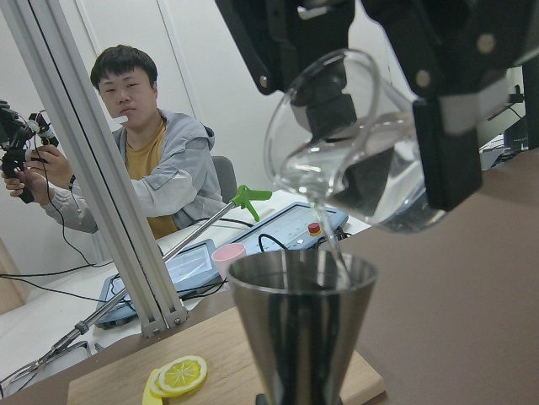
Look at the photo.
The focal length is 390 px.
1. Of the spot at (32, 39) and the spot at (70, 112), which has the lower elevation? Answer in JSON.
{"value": "spot at (70, 112)"}
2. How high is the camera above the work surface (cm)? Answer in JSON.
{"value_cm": 33.7}
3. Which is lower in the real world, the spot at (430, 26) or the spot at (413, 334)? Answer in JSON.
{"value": "spot at (413, 334)"}
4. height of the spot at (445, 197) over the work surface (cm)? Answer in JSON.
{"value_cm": 27.4}
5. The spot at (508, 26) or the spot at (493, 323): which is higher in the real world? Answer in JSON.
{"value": "spot at (508, 26)"}
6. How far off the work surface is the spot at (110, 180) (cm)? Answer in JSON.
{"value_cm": 24.3}
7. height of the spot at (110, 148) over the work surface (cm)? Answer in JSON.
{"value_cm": 28.1}
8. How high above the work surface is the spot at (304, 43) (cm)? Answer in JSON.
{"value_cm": 33.8}
